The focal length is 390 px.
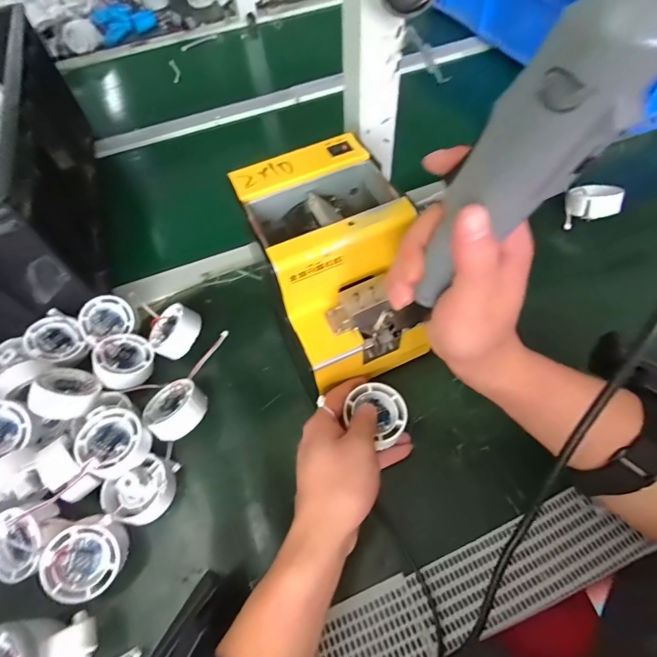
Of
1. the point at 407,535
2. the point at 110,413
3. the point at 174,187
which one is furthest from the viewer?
the point at 174,187

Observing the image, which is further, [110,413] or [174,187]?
[174,187]

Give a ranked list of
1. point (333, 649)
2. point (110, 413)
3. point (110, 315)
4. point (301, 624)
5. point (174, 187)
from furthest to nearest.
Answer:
point (174, 187) > point (110, 315) > point (110, 413) > point (333, 649) > point (301, 624)

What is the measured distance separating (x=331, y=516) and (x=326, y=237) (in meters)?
0.197

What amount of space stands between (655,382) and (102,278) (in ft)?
1.837

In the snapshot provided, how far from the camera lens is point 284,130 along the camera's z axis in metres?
1.011

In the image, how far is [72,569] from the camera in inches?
11.55

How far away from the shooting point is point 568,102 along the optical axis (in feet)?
0.436

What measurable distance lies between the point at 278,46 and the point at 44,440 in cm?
91.7

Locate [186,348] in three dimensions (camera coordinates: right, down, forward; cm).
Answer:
(-14.5, 2.0, 39.4)

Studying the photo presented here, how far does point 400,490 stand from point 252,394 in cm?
16.3

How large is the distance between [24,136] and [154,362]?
0.264 meters

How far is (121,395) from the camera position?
37.6cm

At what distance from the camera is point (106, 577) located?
296 mm

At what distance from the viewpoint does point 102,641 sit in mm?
286

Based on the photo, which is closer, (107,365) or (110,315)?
(107,365)

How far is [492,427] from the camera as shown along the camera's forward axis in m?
0.348

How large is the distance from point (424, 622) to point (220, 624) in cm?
14.4

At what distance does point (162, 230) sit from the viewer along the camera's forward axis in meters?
1.089

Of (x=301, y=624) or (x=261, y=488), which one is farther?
(x=261, y=488)

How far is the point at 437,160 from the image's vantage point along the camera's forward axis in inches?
8.07

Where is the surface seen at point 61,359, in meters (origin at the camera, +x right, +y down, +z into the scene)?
(-0.273, 0.031, 0.395)

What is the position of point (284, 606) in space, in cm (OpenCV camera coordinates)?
(-2.6, 16.6, 23.1)
